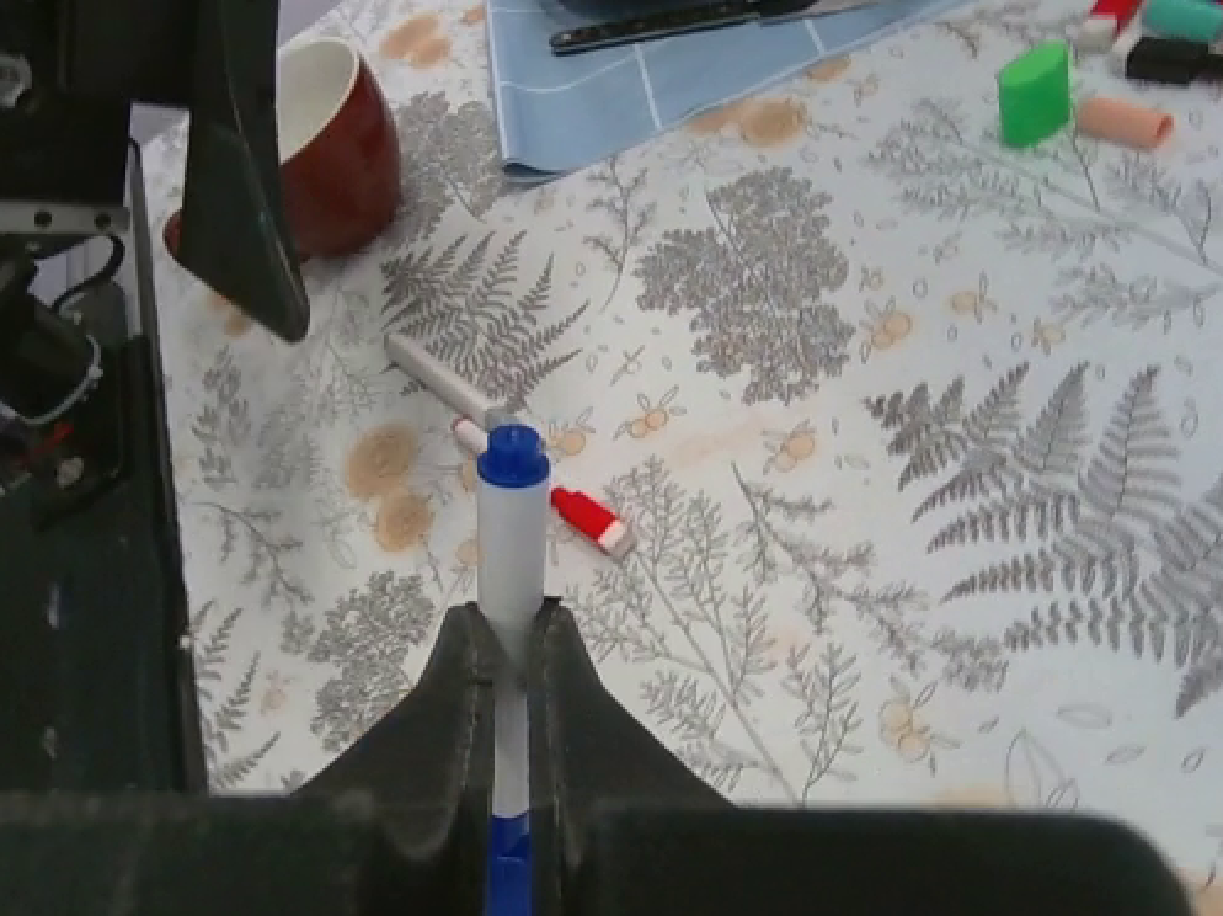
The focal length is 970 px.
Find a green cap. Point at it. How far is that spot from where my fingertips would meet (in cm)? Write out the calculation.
Where the fingertips would meet: at (518, 628), depth ≈ 14.9 cm
Green cap: at (1032, 84), depth ≈ 35.2 cm
Forward = object depth − fingertip depth = 35.2 − 14.9 = 20.3 cm
Right of the fingertips ≈ 18.7 cm
Down from the fingertips ≈ -17.3 cm
Distance = √(forward² + right² + down²) = √(20.3² + 18.7² + (-17.3)²) = 32.6 cm
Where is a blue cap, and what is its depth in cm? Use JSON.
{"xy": [513, 461], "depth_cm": 12.5}
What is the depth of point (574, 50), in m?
0.542
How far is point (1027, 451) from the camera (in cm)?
31.0
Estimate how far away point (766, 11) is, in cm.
48.4
